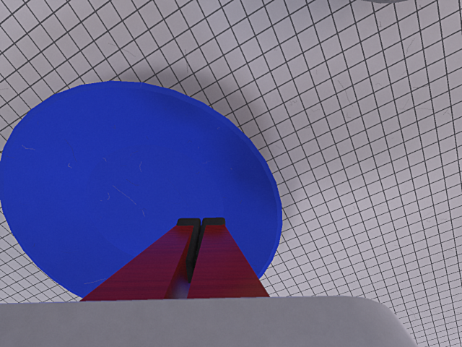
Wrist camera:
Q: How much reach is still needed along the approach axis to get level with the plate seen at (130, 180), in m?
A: 0.049 m
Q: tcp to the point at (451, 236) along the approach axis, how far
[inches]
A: 1.9 in
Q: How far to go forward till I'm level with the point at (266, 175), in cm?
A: 2.6 cm
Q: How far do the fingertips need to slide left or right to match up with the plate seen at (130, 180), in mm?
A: left by 53 mm
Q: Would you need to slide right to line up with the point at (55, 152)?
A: nope
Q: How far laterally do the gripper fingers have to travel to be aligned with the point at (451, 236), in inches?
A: right by 7.3 in
